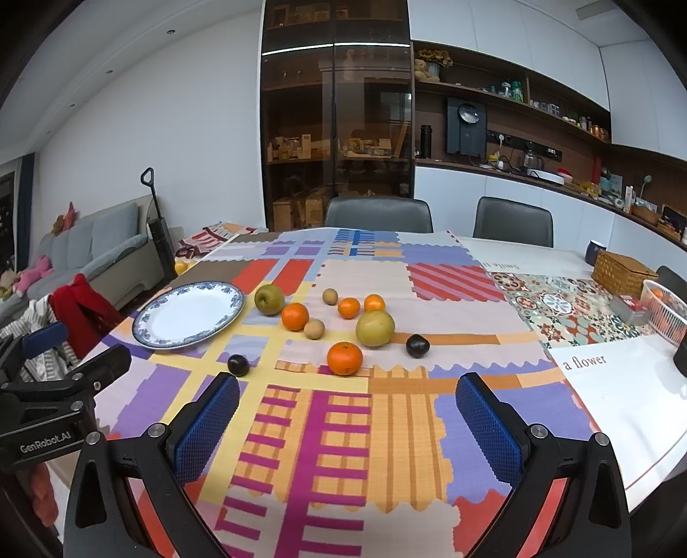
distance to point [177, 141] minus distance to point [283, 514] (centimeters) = 132.0
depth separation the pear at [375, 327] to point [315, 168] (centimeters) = 108.4
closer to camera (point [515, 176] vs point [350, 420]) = point [350, 420]
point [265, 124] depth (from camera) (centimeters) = 121.8
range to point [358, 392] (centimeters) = 27.8
